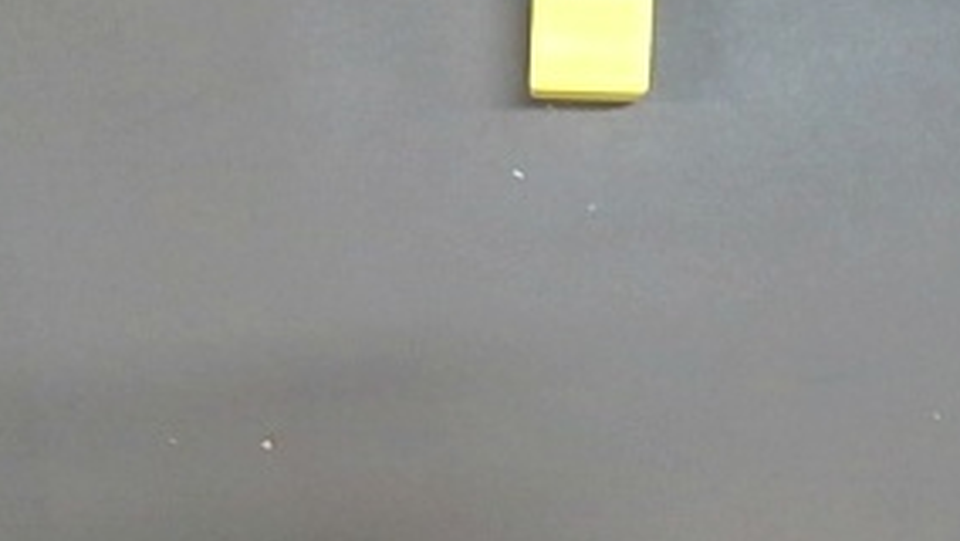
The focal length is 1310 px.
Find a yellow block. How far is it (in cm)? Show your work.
Pixel: (596, 38)
Edges: (525, 33), (653, 39)
Size in the image = √((653 - 525)² + (39 - 33)²) = 128 px
Real size ≈ 5.3 cm
Depth = focal length · real size / size in the image = 1310 · 5.3 / 128 = 54.2 cm
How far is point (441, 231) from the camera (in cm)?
60.4
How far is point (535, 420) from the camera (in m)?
0.62
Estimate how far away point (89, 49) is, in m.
0.59
